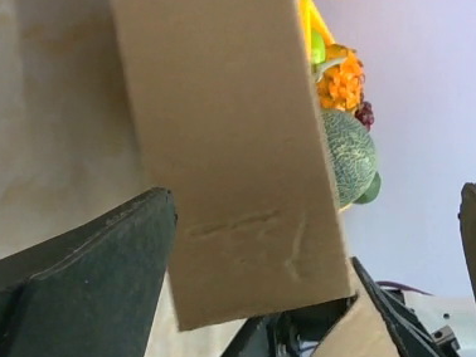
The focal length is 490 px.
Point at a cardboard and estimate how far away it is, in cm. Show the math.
Pixel: (224, 108)
Endpoints: (128, 82), (303, 49)
Size in the image = √((303 − 128)² + (82 − 49)²) = 178 px
Actual size ≈ 6.0 cm
Distance = focal length × actual size / size in the image = 490 × 6.0 / 178 = 16.5 cm
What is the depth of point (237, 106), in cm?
16.5
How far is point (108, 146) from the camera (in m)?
0.268
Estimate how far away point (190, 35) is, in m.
0.166
